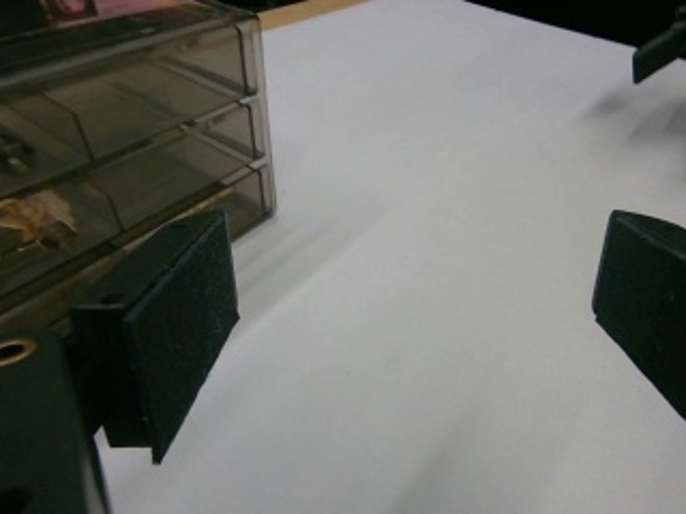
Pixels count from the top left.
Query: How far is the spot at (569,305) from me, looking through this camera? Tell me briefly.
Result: The spot at (569,305) lies at roughly 0.228 meters from the camera.
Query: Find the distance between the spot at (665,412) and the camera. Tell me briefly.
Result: The range from the camera to the spot at (665,412) is 0.183 meters.
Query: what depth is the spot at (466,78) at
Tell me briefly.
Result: Seen from the camera, the spot at (466,78) lies at a depth of 0.451 meters.
